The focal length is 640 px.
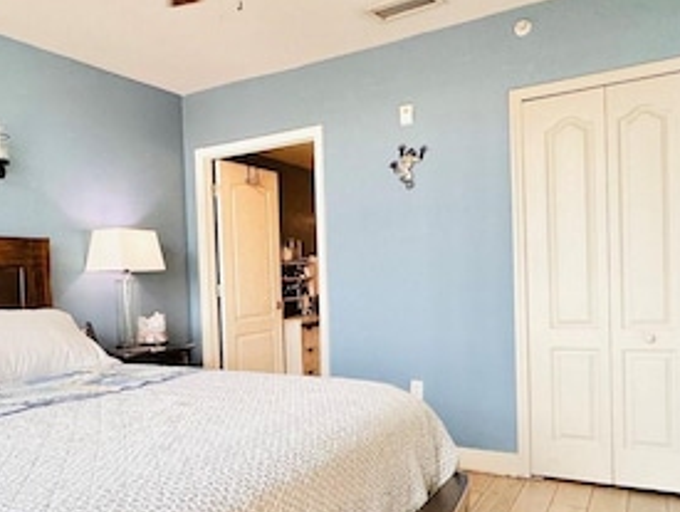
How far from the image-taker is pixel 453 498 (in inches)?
81.8

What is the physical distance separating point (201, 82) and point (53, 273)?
181 cm

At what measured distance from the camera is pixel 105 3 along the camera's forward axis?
10.1 feet

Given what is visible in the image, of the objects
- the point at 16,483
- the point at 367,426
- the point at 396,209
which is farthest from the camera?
the point at 396,209

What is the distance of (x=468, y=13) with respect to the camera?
387 cm

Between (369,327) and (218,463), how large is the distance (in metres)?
2.96

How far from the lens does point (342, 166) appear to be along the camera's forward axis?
14.0 ft

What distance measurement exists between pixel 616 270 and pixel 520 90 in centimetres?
108

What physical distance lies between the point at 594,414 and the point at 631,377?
257 mm

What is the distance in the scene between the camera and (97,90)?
3.91 metres

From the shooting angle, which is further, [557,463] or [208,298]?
[208,298]

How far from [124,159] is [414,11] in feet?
6.31

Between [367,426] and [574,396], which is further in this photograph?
[574,396]

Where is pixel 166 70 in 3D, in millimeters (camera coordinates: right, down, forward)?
(-1168, -1211, 4171)

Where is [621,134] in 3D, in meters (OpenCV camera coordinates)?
(1.32, -0.57, 3.70)

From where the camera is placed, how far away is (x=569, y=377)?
3.75 metres

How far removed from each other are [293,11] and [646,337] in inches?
95.7

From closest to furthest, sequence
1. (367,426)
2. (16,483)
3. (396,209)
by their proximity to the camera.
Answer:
(16,483), (367,426), (396,209)

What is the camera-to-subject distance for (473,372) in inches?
155

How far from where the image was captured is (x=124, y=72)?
4.09m

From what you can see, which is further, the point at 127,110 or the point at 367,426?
the point at 127,110

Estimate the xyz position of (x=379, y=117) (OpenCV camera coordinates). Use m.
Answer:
(0.18, -0.83, 4.19)

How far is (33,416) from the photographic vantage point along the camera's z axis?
1.66m
